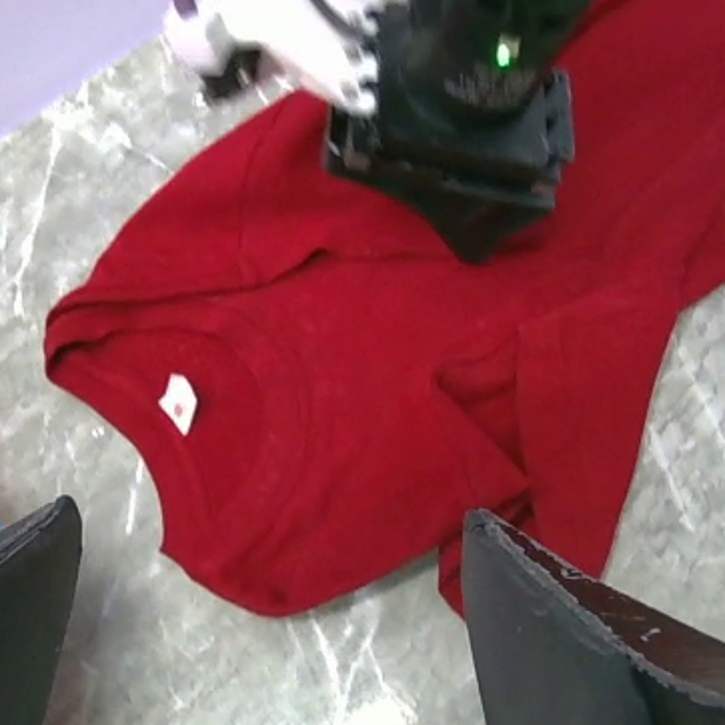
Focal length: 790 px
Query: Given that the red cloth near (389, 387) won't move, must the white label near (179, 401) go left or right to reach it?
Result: right
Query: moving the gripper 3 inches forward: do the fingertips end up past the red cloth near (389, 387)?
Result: no
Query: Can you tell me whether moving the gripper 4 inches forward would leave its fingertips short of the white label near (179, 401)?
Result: yes
